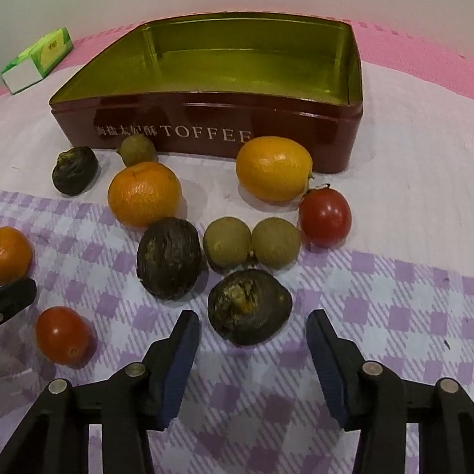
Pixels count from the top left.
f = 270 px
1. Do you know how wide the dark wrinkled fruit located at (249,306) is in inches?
1.3
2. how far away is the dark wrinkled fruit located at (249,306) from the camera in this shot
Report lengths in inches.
4.3
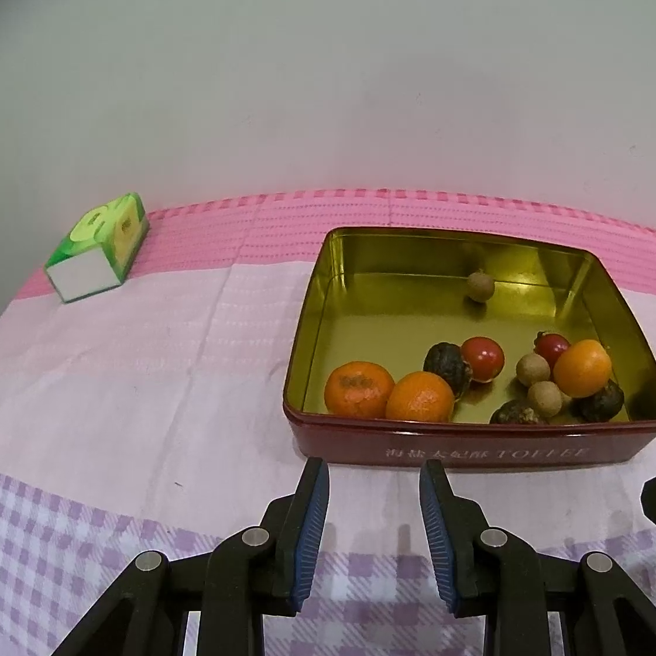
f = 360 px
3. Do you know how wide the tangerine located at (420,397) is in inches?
1.3
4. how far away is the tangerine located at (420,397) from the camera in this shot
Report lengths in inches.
6.9
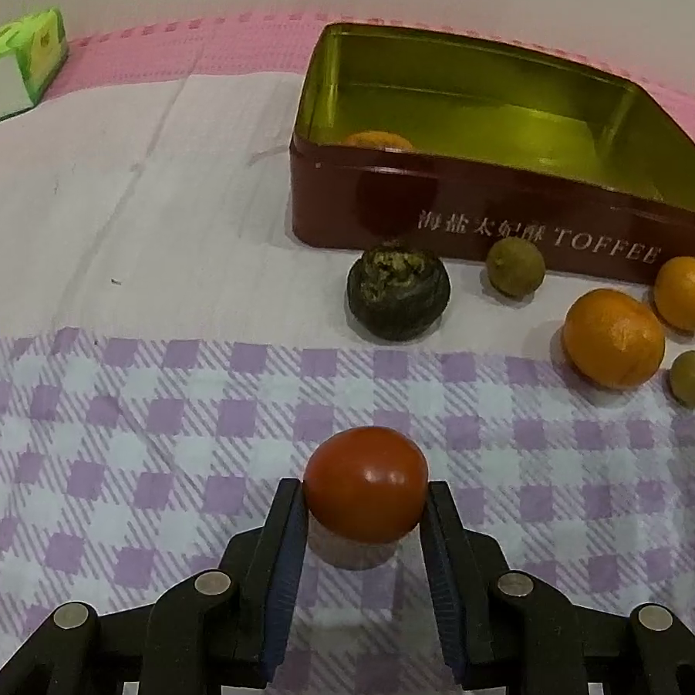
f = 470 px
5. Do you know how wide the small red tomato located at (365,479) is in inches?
1.2
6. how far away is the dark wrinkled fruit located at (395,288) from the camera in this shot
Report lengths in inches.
6.5
